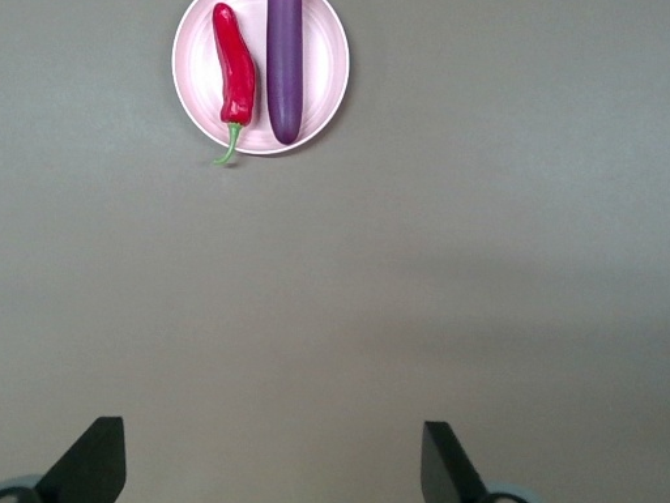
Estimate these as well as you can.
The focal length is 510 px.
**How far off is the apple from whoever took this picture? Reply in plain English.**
I can't see the apple here.

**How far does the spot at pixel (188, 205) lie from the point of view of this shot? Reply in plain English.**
It's about 604 mm away.

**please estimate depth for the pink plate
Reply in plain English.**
578 mm or so.

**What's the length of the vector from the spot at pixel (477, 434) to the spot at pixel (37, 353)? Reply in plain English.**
Close to 573 mm.

